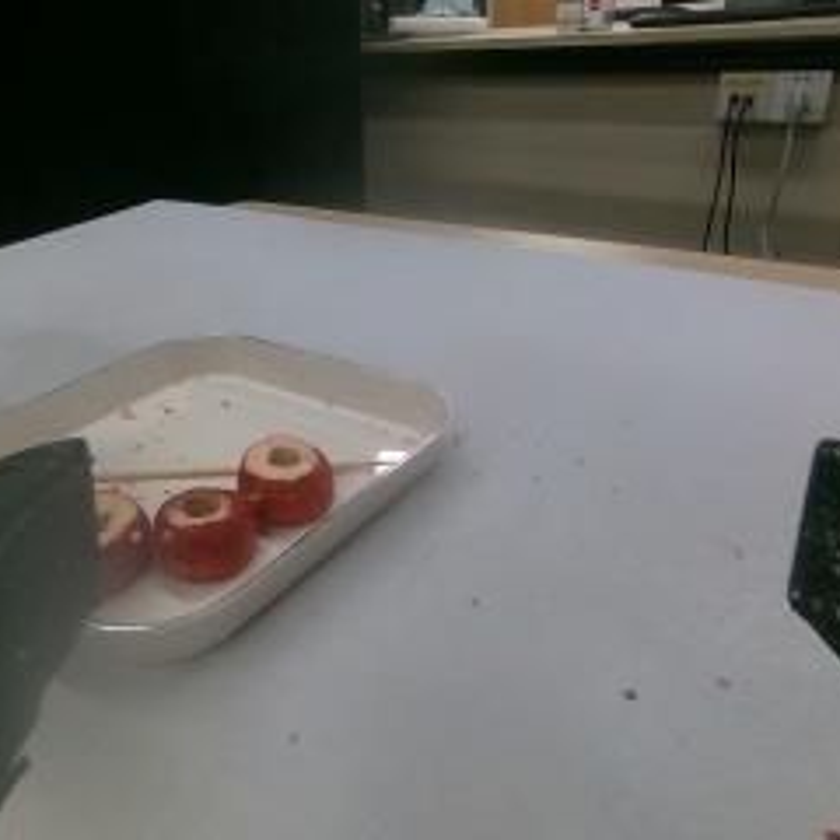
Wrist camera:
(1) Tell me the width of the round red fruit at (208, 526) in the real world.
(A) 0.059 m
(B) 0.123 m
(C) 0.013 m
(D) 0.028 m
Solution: D
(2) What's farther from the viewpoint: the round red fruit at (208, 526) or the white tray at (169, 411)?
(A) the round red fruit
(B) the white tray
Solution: B
